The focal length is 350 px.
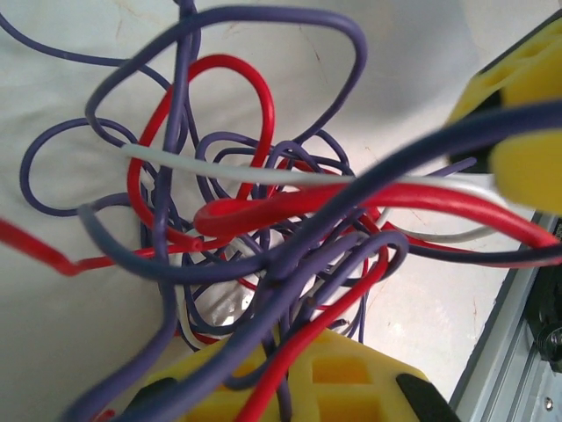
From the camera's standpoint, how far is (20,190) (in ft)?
0.278

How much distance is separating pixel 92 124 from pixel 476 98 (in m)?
0.116

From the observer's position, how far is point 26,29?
0.089 m

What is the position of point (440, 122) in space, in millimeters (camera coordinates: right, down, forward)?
(99, -54, 213)

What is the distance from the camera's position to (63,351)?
8.7cm

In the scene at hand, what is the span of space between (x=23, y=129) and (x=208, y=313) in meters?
0.073

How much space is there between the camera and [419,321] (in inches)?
7.11

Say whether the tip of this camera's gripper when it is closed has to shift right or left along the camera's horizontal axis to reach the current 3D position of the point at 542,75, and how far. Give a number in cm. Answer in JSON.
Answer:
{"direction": "right", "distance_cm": 7.2}

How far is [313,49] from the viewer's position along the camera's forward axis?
0.499ft

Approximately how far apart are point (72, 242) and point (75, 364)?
0.104 feet

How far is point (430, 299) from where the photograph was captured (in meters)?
0.189

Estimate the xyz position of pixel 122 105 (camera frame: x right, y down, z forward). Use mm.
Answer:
(-47, -31, 102)

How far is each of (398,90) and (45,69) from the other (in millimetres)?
163

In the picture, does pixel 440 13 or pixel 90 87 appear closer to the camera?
pixel 90 87

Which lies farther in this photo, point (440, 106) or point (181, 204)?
point (440, 106)

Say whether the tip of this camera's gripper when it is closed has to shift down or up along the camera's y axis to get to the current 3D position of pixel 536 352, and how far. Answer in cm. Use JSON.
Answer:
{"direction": "down", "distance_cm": 7.8}

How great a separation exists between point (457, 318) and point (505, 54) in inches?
5.81

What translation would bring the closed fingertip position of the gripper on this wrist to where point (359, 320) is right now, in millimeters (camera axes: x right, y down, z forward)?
(33, 13, 57)

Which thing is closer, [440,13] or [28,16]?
[28,16]

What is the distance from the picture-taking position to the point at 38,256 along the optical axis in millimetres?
84

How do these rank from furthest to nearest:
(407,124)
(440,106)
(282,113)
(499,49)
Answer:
(499,49), (440,106), (407,124), (282,113)

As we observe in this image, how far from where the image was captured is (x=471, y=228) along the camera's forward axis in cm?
22.3

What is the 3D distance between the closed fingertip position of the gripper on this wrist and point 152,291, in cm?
4.2

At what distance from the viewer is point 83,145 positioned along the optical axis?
3.72 inches

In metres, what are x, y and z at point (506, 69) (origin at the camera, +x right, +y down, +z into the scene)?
(0.074, -0.047, 0.113)

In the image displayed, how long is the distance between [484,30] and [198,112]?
26.6 centimetres

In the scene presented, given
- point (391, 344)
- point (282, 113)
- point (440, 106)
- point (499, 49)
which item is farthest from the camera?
point (499, 49)
